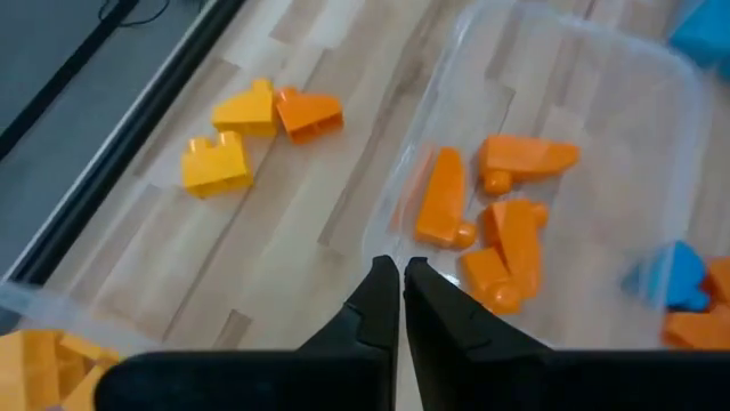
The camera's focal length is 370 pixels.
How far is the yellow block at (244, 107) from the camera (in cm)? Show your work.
True size ≈ 6.3 cm
Endpoints: (216, 107), (274, 107)
Apparent size = 274 - 216 = 58 px
Depth = focal length · true size / apparent size = 370 · 6.3 / 58 = 40.2 cm
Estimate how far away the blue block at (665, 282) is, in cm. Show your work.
True size ≈ 6.2 cm
Endpoints: (663, 306), (671, 244)
Apparent size = √((671 - 663)² + (306 - 244)²) = 63 px
Depth = focal length · true size / apparent size = 370 · 6.2 / 63 = 36.4 cm
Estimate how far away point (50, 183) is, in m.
1.290
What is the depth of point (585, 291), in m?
0.372
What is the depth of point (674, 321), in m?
0.337
